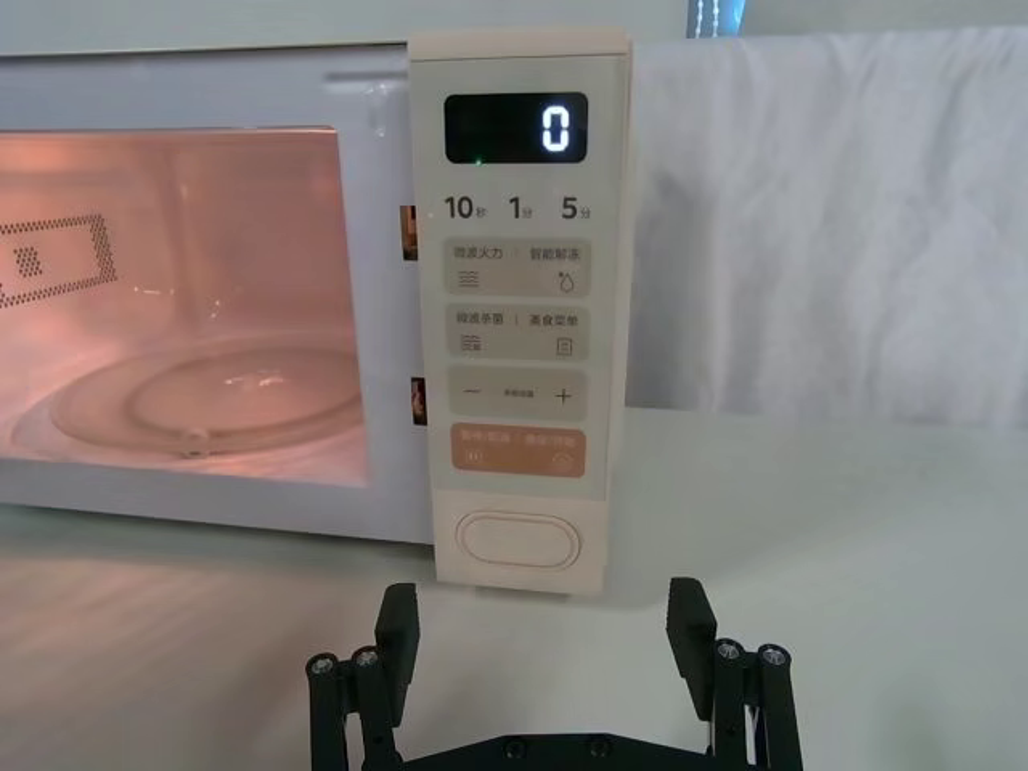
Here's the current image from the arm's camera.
In the real world, the longest dimension of the orange key is about 59 mm.
The maximum extent of the display is roughly 53 mm.
Lengthwise, the button comes in at around 58 mm.
Depth-wise, of the display and the button, the nearer is the display.
The display is approximately 24 mm in width.
In camera coordinates, the orange key has a depth of 275 mm.
